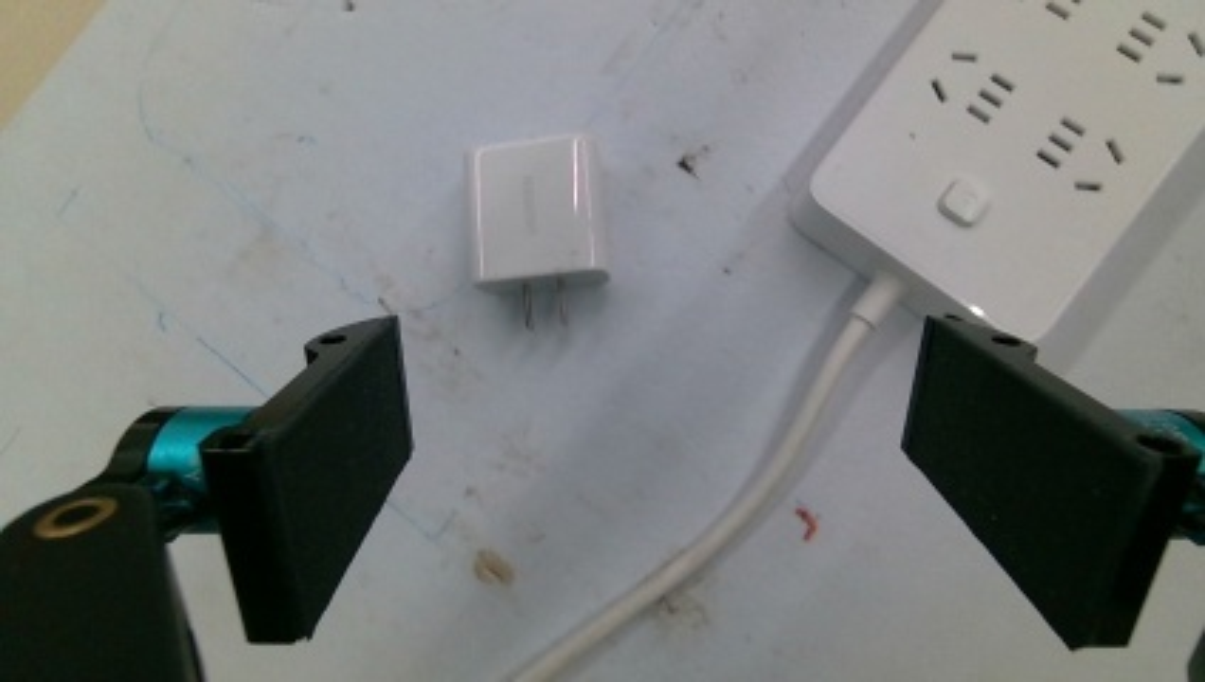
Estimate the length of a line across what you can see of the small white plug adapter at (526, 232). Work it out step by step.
Real span ≈ 4.5 cm
Opposite edges: (471, 237), (604, 225)
Span in the image = √((604 − 471)² + (237 − 225)²) = 134 px
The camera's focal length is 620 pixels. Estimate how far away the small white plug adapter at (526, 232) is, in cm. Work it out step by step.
Distance from the camera = focal length × real span ÷ span in the image = 620 × 4.5 ÷ 134 = 20.8 cm
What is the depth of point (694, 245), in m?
0.23
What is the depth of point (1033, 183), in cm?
19.1
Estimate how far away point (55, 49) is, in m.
0.27
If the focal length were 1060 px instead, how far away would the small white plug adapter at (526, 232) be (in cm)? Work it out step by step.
Distance from the camera = focal length × real span ÷ span in the image = 1060 × 4.5 ÷ 134 = 35.6 cm
